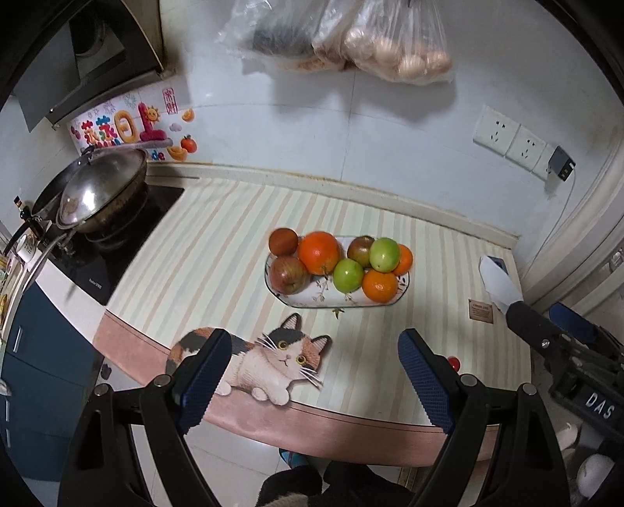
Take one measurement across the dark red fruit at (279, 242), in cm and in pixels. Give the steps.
True span ≈ 5.5 cm
Edges: (268, 244), (299, 239)
Span in pixels = √((299 − 268)² + (244 − 239)²) = 31 px
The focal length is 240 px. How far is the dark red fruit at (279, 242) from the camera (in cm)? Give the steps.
Distance = focal length × true span ÷ span in pixels = 240 × 5.5 ÷ 31 = 42.6 cm
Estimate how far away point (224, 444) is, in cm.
82.3
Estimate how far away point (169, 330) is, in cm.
37.9
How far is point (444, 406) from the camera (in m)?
0.063
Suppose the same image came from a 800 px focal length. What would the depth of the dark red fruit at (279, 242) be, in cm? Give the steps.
Distance = focal length × true span ÷ span in pixels = 800 × 5.5 ÷ 31 = 141.9 cm
